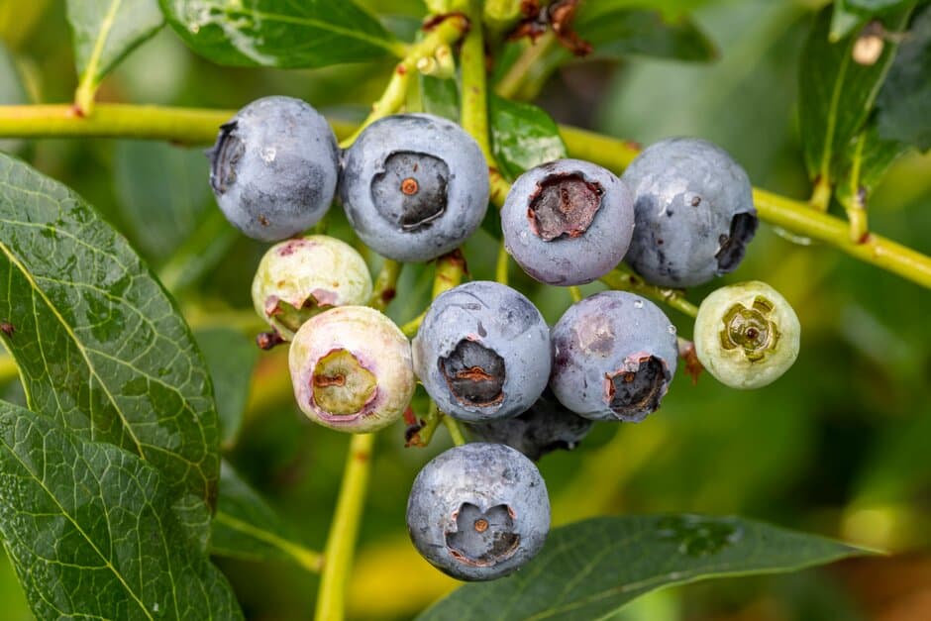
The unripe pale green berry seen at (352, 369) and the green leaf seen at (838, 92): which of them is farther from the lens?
the green leaf
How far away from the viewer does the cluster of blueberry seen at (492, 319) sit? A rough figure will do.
153 millimetres
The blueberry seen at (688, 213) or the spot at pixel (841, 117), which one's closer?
the blueberry seen at (688, 213)
